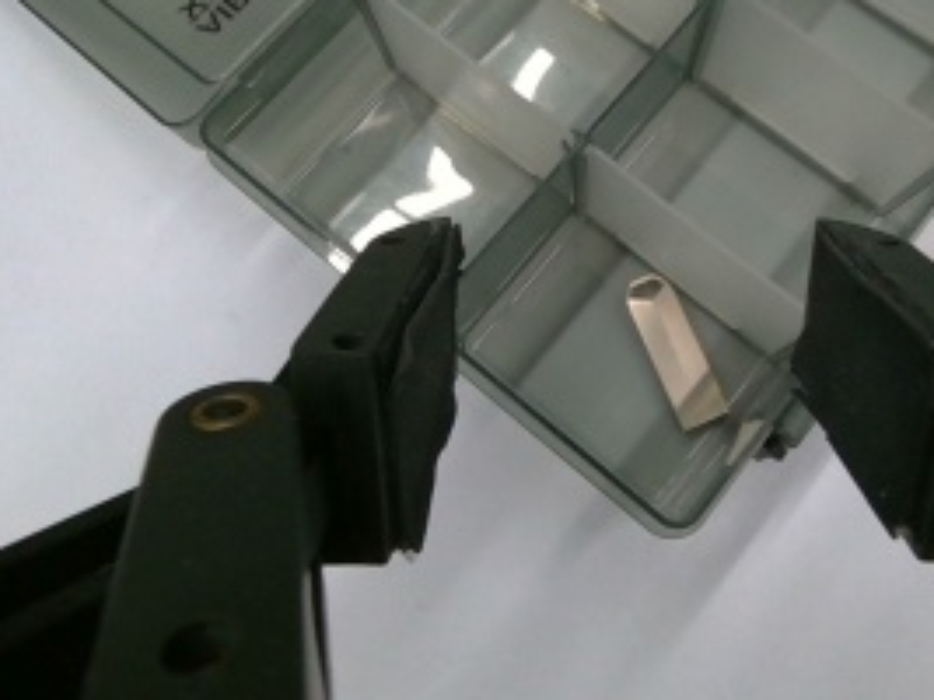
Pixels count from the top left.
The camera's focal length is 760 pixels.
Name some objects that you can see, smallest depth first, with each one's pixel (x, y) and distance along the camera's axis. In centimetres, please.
- small metal piece: [225, 411]; 8.3 cm
- small metal piece: [669, 337]; 18.5 cm

